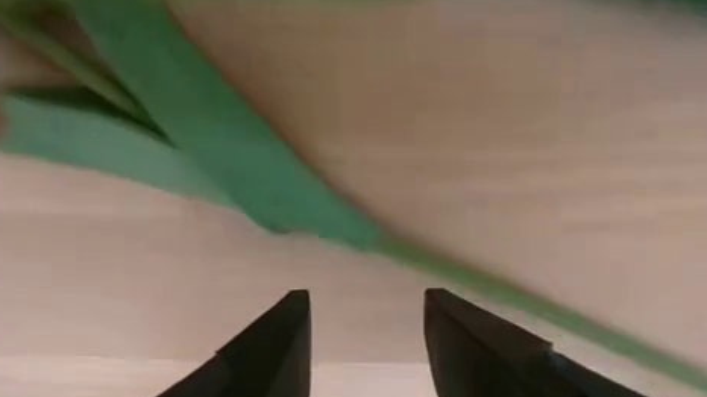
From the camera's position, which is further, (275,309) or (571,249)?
(571,249)

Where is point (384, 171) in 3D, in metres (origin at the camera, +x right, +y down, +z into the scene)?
(0.007, -0.006, 0.122)

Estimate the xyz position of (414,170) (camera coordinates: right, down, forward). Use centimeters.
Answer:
(1.5, -0.7, 12.2)

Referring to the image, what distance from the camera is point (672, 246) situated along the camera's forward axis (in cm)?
14.1

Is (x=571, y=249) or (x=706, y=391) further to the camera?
(x=706, y=391)

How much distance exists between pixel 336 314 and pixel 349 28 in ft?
0.262

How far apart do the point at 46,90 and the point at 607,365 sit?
179 millimetres

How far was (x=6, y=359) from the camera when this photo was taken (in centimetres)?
14.2

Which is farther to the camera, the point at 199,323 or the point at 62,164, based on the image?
the point at 199,323

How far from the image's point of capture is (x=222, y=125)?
0.112 m

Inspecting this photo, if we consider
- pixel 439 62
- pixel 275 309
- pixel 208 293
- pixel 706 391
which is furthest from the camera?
pixel 706 391

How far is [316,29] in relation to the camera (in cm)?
10.4

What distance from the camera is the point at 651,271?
14.5 centimetres

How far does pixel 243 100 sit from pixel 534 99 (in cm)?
6.6

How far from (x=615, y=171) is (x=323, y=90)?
0.252ft

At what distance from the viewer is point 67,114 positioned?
10.8 cm

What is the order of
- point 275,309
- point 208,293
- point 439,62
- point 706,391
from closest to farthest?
point 275,309 → point 439,62 → point 208,293 → point 706,391

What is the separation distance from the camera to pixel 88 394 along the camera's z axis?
15.1 centimetres

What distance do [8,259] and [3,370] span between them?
4.5 centimetres

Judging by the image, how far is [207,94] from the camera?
4.28 inches

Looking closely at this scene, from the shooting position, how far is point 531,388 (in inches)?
2.45

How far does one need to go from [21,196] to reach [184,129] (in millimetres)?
47

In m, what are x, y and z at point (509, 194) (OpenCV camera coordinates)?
(0.040, -0.001, 0.128)
